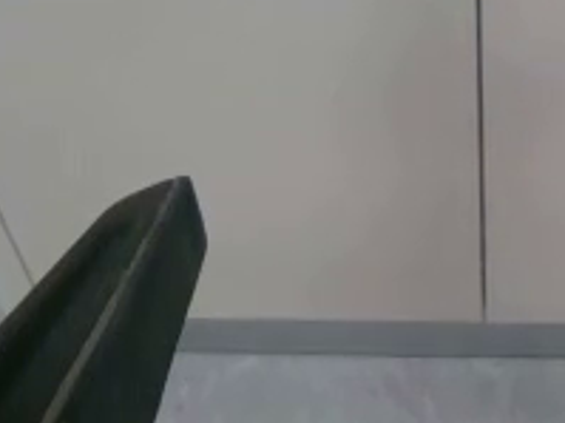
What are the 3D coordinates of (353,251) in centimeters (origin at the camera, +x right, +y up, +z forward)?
(6.4, -3.4, 81.6)

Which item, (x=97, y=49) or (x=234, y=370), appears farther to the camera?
(x=234, y=370)

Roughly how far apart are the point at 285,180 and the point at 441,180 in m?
0.127

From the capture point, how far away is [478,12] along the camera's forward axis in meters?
0.635

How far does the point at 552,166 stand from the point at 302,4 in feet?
0.761

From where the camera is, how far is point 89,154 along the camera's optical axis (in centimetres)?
78.7

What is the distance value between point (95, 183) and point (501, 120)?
33.7 cm

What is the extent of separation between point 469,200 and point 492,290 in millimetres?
114

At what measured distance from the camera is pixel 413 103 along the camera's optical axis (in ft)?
2.288

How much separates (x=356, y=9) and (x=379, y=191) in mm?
169

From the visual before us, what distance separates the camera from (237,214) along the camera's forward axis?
2.648ft

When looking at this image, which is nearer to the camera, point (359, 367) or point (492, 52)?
point (492, 52)

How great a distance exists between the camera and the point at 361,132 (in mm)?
725

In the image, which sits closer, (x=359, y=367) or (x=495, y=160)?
(x=495, y=160)

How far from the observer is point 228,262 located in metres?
0.851

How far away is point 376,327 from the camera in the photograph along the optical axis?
37.80 inches

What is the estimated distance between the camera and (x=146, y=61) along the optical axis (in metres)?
0.714

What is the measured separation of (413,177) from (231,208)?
0.158 meters

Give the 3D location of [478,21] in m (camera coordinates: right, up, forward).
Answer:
(0.138, 0.134, 0.640)

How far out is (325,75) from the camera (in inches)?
27.32

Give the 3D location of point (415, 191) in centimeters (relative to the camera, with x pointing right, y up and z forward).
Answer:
(11.1, 1.7, 75.7)
